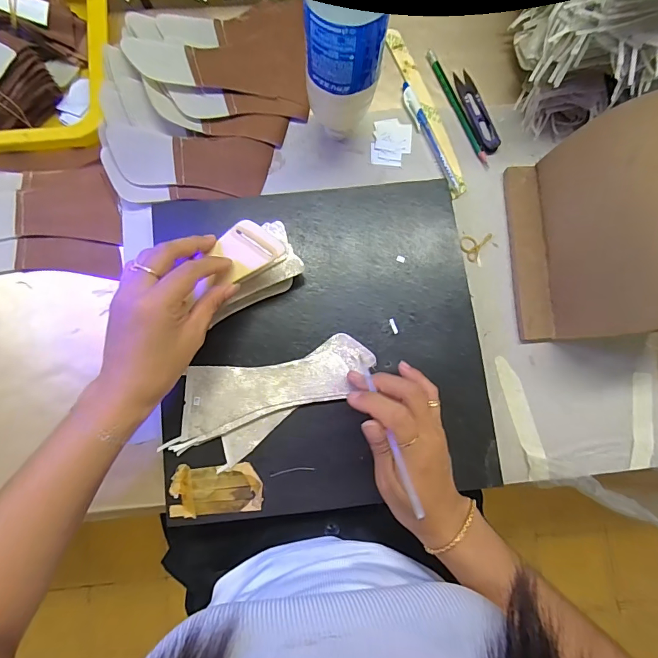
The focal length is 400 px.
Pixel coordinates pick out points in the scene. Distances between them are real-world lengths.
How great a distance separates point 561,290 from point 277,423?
0.996ft

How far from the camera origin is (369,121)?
433 millimetres

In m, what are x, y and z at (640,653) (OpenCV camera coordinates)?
(0.825, 0.858, 1.057)

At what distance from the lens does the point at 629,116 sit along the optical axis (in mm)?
328

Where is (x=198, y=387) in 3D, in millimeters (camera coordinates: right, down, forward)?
(-120, 53, 366)

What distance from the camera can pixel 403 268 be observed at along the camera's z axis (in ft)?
1.291

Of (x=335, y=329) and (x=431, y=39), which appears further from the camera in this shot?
(x=431, y=39)

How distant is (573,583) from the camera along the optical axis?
42.42 inches

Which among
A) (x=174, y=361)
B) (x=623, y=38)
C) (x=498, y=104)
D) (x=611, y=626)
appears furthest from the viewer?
(x=611, y=626)

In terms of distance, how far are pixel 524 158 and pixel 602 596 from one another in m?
1.232

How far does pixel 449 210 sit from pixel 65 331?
400 mm

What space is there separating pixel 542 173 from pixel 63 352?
0.510 m

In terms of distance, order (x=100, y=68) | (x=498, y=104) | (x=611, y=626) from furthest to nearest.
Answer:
(x=611, y=626), (x=498, y=104), (x=100, y=68)

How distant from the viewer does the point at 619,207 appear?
1.112 feet

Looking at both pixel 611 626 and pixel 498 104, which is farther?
pixel 611 626

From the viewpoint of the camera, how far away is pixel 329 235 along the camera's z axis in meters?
0.396

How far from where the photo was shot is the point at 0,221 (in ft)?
1.309

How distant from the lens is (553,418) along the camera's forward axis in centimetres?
39.9

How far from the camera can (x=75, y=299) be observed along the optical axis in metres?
0.400

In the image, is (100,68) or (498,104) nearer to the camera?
(100,68)

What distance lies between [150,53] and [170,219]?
0.545 feet

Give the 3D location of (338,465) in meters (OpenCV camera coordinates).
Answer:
(0.009, 0.126, 0.369)

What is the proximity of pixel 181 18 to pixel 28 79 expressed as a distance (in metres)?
0.164
